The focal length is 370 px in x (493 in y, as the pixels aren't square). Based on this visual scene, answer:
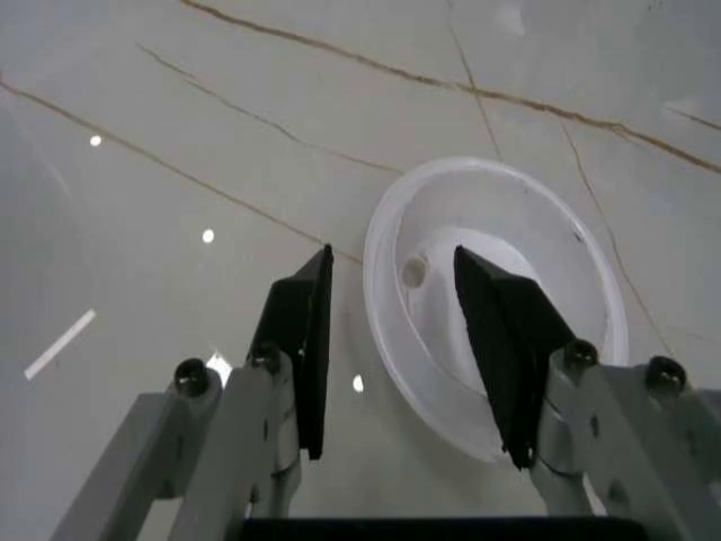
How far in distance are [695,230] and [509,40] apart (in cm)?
12.0

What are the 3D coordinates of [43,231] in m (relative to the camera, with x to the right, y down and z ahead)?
(-0.126, -0.013, 0.142)

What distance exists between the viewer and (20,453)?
108 mm

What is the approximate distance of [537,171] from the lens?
0.166 metres

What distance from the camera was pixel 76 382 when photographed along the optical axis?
117mm

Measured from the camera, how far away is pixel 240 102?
17.9cm

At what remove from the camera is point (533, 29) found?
217 mm

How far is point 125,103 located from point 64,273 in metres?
0.075

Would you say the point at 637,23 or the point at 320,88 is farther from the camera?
the point at 637,23

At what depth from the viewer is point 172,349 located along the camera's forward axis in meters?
0.124

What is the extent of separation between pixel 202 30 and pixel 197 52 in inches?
0.61

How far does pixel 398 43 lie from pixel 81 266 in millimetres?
174

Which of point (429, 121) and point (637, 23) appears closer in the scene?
point (429, 121)

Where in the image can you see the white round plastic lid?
[570,280]

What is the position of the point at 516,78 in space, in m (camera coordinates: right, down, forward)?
(0.085, -0.080, 0.196)

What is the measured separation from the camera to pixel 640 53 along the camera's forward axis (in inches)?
8.34

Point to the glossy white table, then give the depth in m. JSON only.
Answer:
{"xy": [169, 102], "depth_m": 0.177}

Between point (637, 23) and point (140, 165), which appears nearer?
point (140, 165)

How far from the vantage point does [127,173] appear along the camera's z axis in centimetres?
15.6
